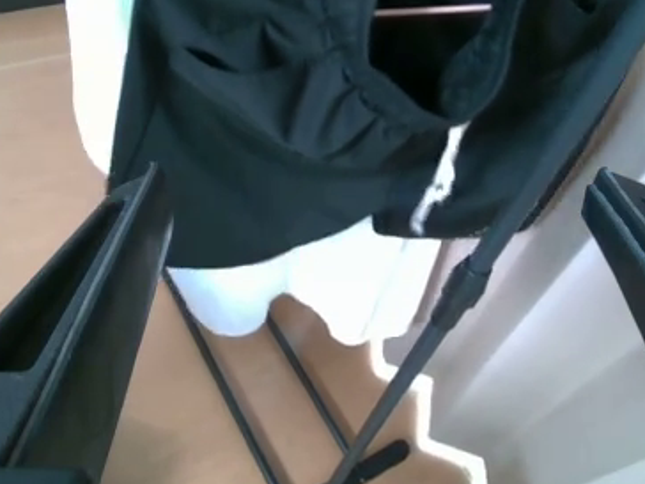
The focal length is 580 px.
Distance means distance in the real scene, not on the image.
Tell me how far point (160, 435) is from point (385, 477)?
0.443 metres

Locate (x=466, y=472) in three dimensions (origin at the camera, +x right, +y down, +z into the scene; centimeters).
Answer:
(28.8, 45.8, 114.0)

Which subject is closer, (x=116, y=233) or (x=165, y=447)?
(x=116, y=233)

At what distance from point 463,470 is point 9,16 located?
1.774 m

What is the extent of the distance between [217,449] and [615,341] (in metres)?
0.761

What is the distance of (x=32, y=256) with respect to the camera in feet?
4.178

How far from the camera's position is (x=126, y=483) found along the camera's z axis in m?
1.067

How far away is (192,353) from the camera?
1.228 metres

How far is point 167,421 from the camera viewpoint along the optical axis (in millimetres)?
1139

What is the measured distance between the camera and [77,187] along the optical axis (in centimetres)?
139.4

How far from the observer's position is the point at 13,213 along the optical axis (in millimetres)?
1322

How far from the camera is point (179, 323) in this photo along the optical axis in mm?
1258

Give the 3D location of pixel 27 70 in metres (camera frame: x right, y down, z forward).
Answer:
(-0.833, -0.486, 1.597)

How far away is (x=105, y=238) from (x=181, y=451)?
3.526ft

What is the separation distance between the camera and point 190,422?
1.145m

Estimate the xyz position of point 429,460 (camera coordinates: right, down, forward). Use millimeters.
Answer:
(215, 435, 1150)

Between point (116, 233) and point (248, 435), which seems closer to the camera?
point (116, 233)

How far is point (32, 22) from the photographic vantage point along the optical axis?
1715mm

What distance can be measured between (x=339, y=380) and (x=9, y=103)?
1127mm

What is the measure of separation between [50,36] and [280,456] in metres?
1.389
